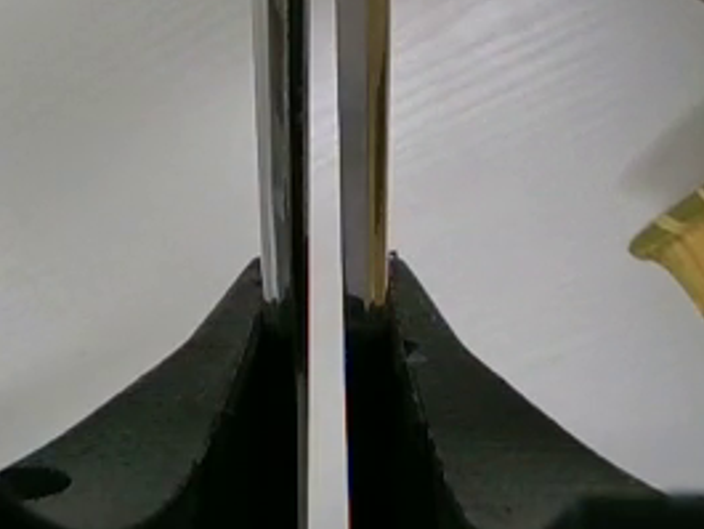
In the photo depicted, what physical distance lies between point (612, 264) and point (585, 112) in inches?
2.00

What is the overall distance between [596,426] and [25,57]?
0.715ft

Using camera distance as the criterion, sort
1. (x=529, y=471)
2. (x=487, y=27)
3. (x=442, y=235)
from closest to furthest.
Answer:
(x=529, y=471), (x=487, y=27), (x=442, y=235)

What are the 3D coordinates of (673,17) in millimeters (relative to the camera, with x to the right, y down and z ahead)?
(90, -69, 284)

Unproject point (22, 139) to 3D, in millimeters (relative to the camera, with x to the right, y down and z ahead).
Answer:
(-103, -39, 324)

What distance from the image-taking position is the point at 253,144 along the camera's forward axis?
31.6cm

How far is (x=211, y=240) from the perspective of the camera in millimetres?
334

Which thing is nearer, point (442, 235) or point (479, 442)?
point (479, 442)

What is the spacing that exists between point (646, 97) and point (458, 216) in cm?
6.7

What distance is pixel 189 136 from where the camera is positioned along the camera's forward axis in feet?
1.041

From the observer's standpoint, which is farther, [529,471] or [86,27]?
[86,27]

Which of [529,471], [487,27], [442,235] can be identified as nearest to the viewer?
[529,471]

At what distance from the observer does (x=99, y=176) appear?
32.7 cm

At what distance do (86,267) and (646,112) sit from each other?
0.603ft

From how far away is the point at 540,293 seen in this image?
1.085 ft

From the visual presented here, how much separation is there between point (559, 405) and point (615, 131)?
98 millimetres

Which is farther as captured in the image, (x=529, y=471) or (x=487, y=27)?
(x=487, y=27)

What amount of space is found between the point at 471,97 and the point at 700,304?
0.087m

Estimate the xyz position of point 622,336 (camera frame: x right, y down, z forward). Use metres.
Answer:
(0.086, 0.022, 0.335)

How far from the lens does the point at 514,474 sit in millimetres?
79

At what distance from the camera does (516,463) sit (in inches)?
3.22

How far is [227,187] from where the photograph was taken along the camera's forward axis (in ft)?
1.063

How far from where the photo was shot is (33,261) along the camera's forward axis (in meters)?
0.345
